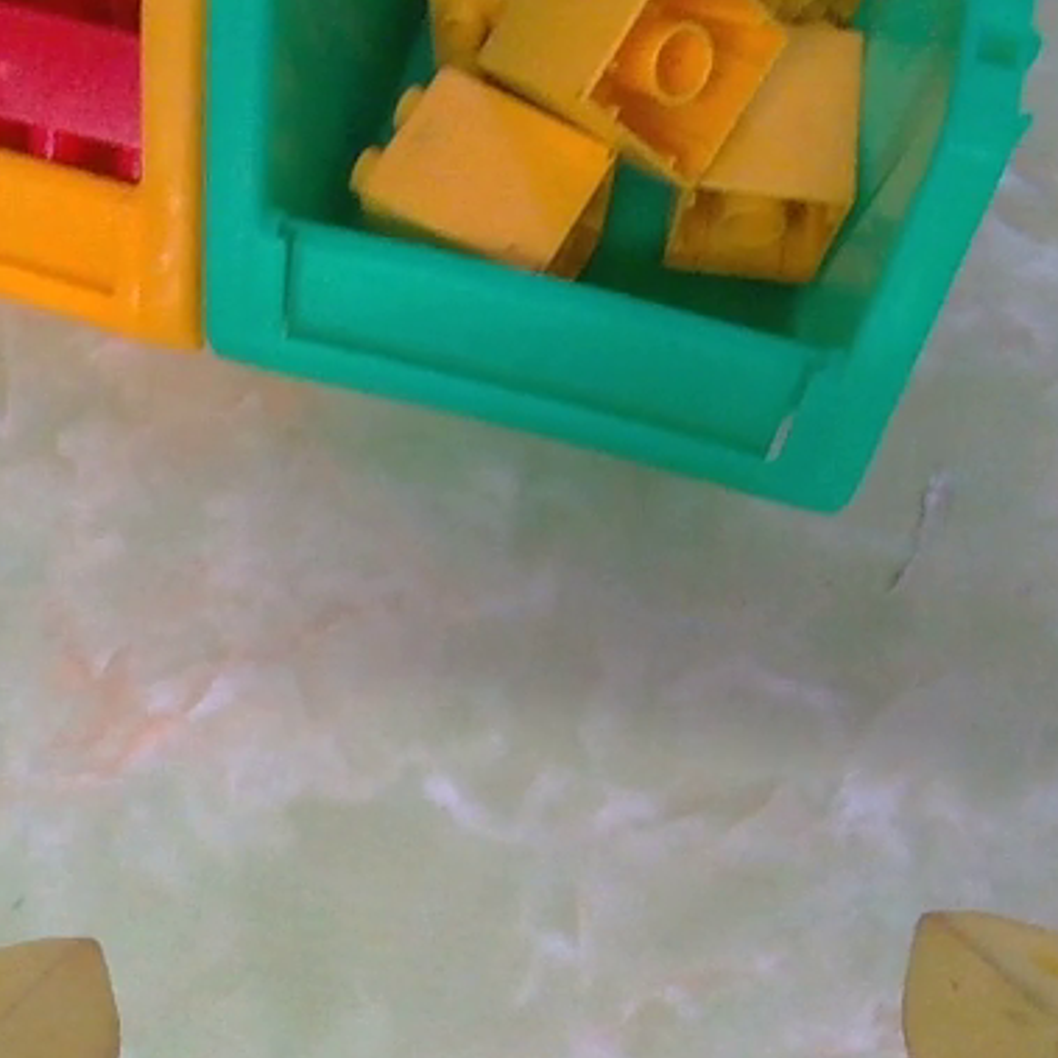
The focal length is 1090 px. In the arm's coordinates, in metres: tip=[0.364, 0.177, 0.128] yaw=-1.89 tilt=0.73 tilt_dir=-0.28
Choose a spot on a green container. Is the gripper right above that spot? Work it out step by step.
Green container: pixel (540, 341)
Where the gripper would land: (529, 924)
Offset right in the picture ~ 0.006 m
Offset up in the picture ~ 0.097 m
Picture right, in the arm's axes = (cos(yaw), sin(yaw)) = (cos(-1.89), sin(-1.89)) = (-0.314, -0.949)
Picture up, in the arm's axes = (-sin(yaw), cos(yaw)) = (0.949, -0.314)
Move = offset right * picture right + offset up * picture up = 0.006 * (-0.314, -0.949) + 0.097 * (0.949, -0.314) = (0.090, -0.036) m
Goal = tip + move = (0.364, 0.177) + (0.090, -0.036) = (0.454, 0.141) m
Distance to move = sqrt(0.090**2 + (-0.036)**2) = 0.097 m
Lined up (within 0.02 m)? 0.097 >= 0.02, so no
